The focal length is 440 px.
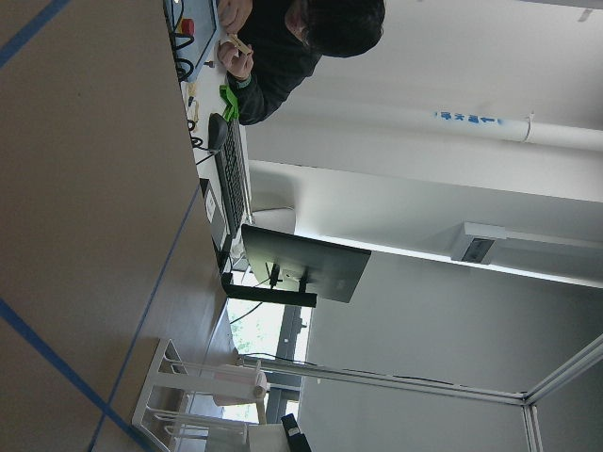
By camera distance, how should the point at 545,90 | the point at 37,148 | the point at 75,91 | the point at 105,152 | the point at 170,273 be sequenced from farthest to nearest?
1. the point at 545,90
2. the point at 170,273
3. the point at 105,152
4. the point at 75,91
5. the point at 37,148

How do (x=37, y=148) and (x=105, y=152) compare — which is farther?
(x=105, y=152)

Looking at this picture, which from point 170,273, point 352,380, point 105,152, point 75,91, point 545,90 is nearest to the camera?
point 75,91

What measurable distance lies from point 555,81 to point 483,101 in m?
0.395

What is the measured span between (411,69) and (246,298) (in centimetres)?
196.6

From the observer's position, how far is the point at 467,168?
7.952 ft

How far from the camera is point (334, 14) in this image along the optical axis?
1104 mm

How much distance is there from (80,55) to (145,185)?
0.655 ft

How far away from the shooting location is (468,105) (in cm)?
268.2

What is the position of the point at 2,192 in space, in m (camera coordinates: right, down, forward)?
(-0.221, -0.027, 0.322)

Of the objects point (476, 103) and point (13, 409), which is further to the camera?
point (476, 103)

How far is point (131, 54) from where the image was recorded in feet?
1.588

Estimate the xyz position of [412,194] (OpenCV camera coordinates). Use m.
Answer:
(0.622, -0.193, 2.472)

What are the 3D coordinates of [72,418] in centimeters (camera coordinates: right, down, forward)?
(-24.1, 19.9, 45.7)

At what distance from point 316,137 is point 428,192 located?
2.310ft

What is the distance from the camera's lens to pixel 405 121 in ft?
8.158

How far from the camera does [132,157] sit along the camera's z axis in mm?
521

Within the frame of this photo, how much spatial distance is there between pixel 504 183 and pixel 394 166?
596mm

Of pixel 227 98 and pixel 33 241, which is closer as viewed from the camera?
pixel 33 241

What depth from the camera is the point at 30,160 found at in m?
0.348

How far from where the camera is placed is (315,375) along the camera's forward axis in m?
1.352

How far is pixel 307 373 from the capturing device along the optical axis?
4.428 ft

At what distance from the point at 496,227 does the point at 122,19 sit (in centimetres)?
250.9
